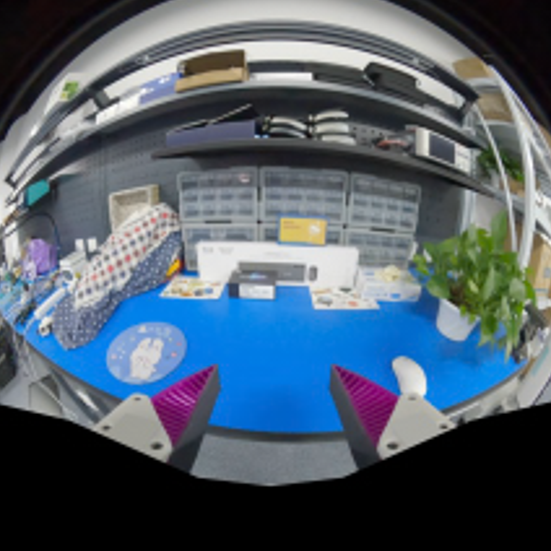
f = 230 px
**depth of the small white mouse
Not visible? Then just say not visible.**
14.1 in.

**Estimate, in the real 3D scene, the distance from the spot at <372, 443> to the blue table seen at <271, 333>. Not visible? Then just say not visible.**
19.1 in.

